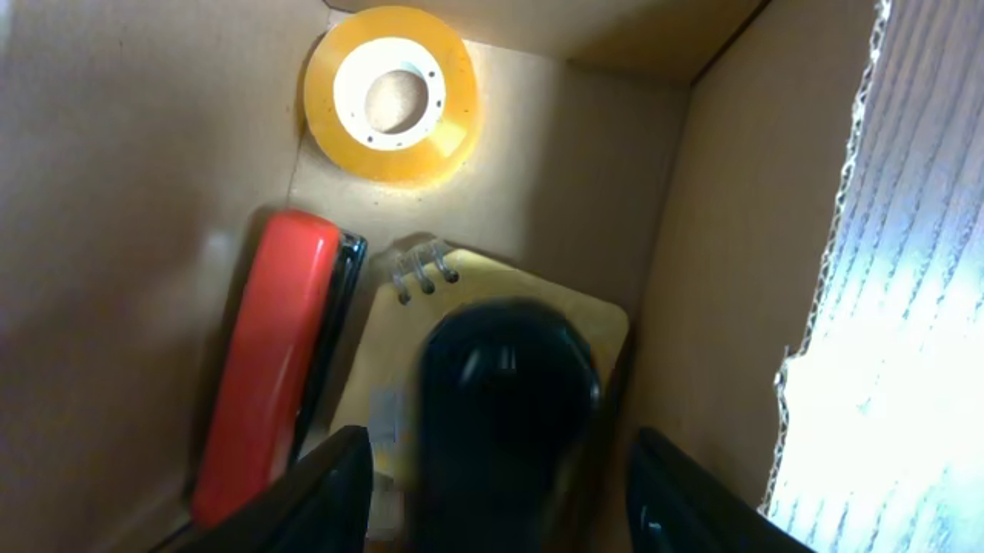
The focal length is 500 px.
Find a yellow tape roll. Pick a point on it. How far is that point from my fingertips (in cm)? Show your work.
Where the fingertips would meet: at (490, 453), depth ≈ 9.5 cm
Yellow tape roll: at (392, 96), depth ≈ 16.5 cm
Ahead = object depth - fingertip depth = 16.5 - 9.5 = 7.0 cm
Right of the fingertips ≈ -3.3 cm
Down from the fingertips ≈ -9.4 cm
Total distance = √(ahead² + right² + down²) = √(7.0² + (-3.3)² + (-9.4)²) = 12.2 cm
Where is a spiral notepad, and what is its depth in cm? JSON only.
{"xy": [403, 329], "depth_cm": 16.4}
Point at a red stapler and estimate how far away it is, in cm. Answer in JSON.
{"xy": [272, 361], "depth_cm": 14.2}
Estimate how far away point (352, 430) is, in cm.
8.9
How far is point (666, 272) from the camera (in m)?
0.15
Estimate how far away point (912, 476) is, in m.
0.17
